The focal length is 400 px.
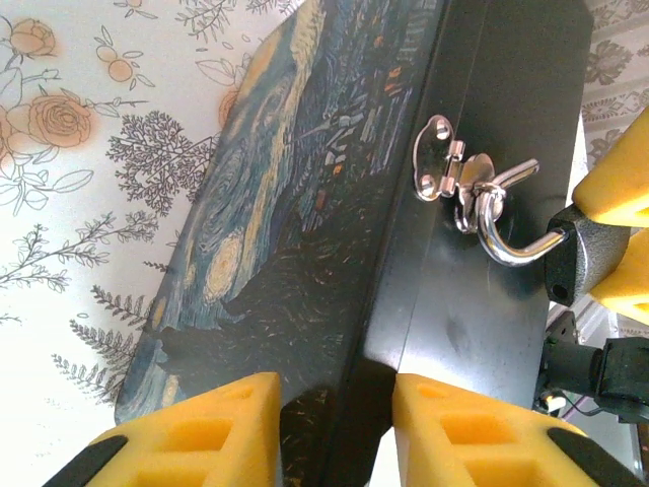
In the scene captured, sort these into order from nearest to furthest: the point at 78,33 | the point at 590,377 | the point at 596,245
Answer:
1. the point at 596,245
2. the point at 78,33
3. the point at 590,377

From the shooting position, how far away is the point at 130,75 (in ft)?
0.72

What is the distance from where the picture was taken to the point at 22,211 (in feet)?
0.62

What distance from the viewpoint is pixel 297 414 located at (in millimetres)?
91

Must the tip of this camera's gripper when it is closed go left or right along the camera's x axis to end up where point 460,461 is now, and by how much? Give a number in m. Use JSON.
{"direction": "right", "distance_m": 0.017}

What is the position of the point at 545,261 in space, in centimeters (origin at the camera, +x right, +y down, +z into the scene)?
(7.5, 0.6, 13.5)

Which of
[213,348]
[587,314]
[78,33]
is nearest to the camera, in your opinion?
[213,348]

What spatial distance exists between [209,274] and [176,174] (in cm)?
9.3

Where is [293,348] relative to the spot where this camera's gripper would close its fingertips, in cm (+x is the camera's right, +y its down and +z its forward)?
(-1.1, -0.7, 0.8)

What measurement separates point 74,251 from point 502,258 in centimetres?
20.4

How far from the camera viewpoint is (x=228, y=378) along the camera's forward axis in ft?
0.41

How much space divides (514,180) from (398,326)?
0.06 meters

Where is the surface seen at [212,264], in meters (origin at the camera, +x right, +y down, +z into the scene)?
(-0.050, 0.009, 0.172)

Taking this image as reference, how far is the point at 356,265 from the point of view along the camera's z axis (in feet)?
0.31

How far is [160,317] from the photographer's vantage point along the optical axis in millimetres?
209

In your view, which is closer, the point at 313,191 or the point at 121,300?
the point at 313,191

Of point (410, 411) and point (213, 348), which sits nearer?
point (410, 411)

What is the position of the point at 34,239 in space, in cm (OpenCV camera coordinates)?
(-14.5, -0.2, 19.3)

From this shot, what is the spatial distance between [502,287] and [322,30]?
12.2 cm

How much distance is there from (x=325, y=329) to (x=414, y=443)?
0.110 ft

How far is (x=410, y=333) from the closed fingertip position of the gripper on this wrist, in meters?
0.02

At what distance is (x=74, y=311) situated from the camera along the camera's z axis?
0.667 ft

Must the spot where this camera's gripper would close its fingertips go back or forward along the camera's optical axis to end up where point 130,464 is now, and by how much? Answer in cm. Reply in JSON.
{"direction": "back", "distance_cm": 3.7}

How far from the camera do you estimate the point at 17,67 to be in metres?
0.19

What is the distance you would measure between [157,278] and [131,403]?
0.07 metres

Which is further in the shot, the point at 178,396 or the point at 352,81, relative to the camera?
the point at 178,396

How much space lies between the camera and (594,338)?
2.165 ft
